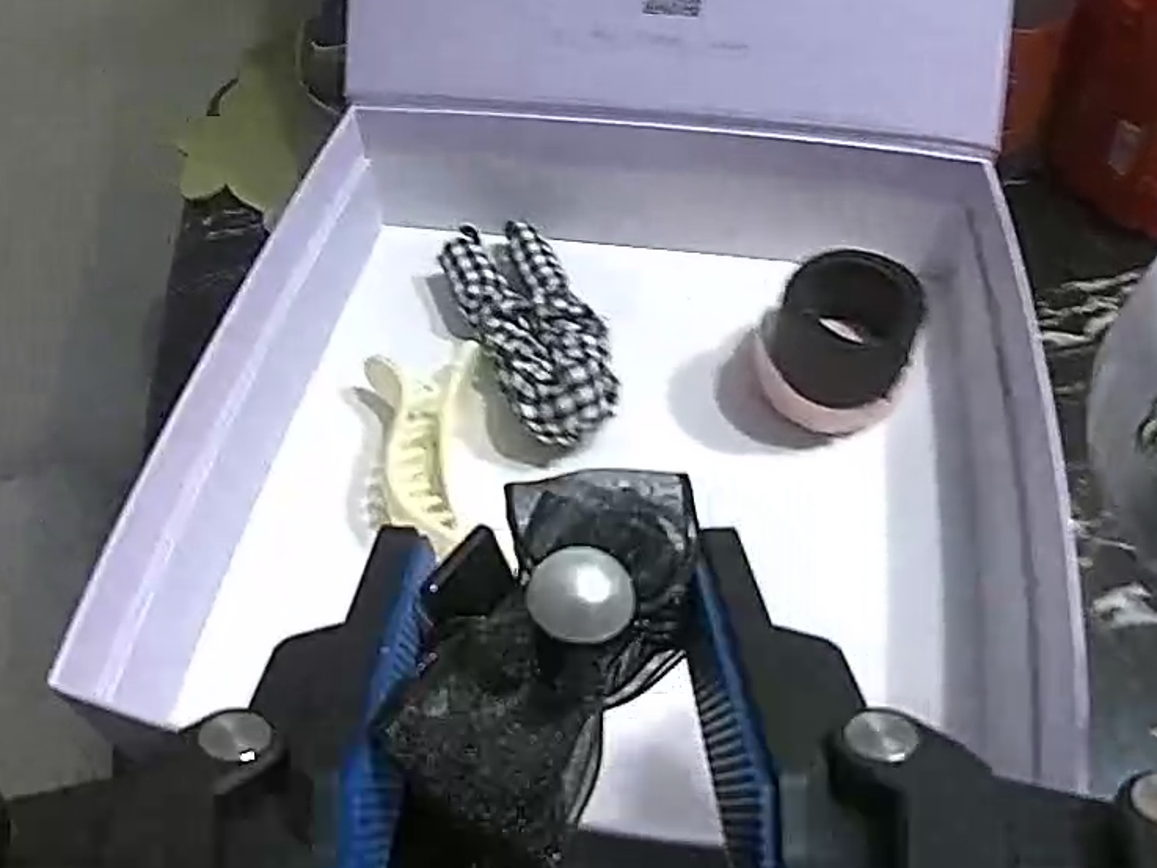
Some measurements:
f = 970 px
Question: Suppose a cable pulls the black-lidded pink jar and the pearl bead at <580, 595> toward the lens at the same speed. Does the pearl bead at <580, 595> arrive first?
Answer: yes

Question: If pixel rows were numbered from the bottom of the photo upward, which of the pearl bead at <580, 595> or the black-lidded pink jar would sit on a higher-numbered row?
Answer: the black-lidded pink jar

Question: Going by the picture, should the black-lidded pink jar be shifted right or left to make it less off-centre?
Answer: left

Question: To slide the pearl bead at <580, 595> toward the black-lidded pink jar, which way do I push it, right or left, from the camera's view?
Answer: right

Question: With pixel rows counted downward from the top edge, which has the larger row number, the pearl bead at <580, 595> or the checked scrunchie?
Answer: the pearl bead

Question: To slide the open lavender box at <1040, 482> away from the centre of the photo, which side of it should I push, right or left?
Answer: left

